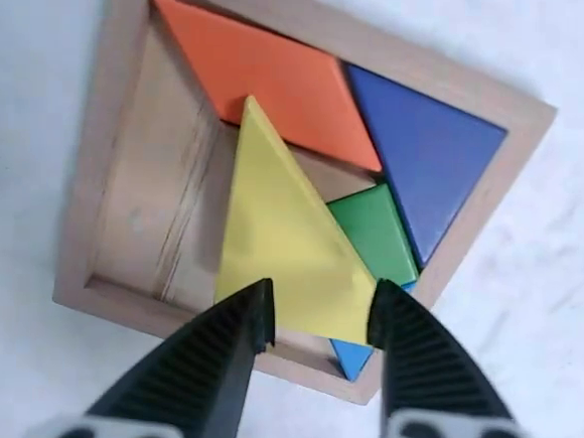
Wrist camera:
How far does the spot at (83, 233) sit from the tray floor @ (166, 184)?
around 3.3cm
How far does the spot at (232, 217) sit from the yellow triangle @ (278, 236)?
around 1.5cm
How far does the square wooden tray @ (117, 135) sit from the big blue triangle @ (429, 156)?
around 9.2cm
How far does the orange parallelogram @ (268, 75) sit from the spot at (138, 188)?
around 5.6cm
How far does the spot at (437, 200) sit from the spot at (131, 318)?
around 11.2cm
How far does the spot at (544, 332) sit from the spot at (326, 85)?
around 12.0cm
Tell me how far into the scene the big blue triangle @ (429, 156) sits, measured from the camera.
around 12.9cm
